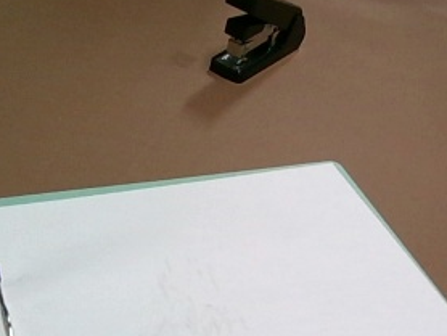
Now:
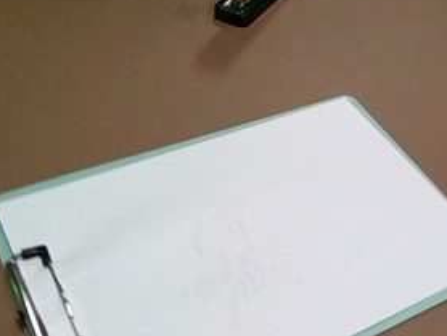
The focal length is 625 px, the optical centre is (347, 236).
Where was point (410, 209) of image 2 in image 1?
[388, 280]
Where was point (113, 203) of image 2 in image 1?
[78, 230]
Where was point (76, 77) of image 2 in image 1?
[59, 102]
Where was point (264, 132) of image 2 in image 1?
[247, 184]
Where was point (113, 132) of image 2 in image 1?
[90, 160]
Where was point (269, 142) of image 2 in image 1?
[251, 194]
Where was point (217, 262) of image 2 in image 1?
[182, 307]
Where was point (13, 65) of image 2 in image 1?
out of view
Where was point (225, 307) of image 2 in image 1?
out of view
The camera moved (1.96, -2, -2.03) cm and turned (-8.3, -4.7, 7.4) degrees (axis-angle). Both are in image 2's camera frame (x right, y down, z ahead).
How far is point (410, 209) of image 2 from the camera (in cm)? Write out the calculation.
Same point in image 1: (388, 280)
Lens distortion: small
Without the rotation = (388, 280) rotated by (8.3, 4.7, -7.4) degrees = (439, 180)
Disparity in x = 439 − 410 = 29 px
Pixels from centre = 439 − 347 = 92 px
Depth = (focal length × move right − pixels from centre × move ahead) ÷ disparity = (625 × 1.96 − 92 × (-2.03)) ÷ 29 = (1225 − (-186.76)) ÷ 29 = 1411.76 ÷ 29 = 48.7 cm
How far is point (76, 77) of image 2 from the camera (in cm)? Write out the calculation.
Same point in image 1: (59, 102)
Lens distortion: small
Without the rotation = (59, 102) rotated by (8.3, 4.7, -7.4) degrees = (89, 46)
Disparity in y = 46 − 77 = -31 px
Pixels from centre = 46 − 236 = -190 px
Depth = (focal length × move down − pixels from centre × move ahead) ÷ disparity = (625 × (-2) − (-190) × (-2.03)) ÷ (-31) = (-1250 − 385.7) ÷ (-31) = -1635.7 ÷ (-31) = 52.8 cm
